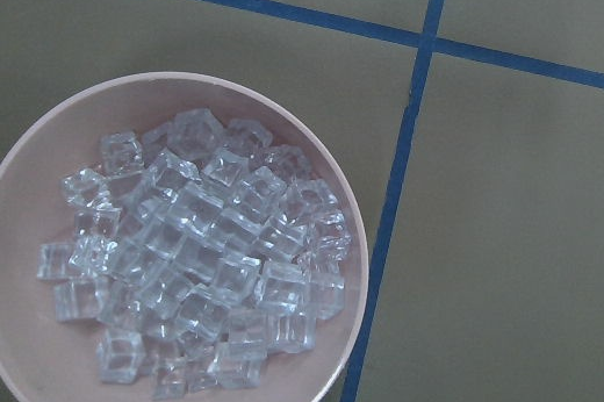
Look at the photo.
the ice seen at column 120, row 351 width across: 2.8cm
sensor-to-pink bowl distance: 30.0cm
est. distance the ice seen at column 120, row 351 to the pink bowl seen at column 48, row 357: 3.7cm
depth at the ice seen at column 120, row 351: 31.8cm
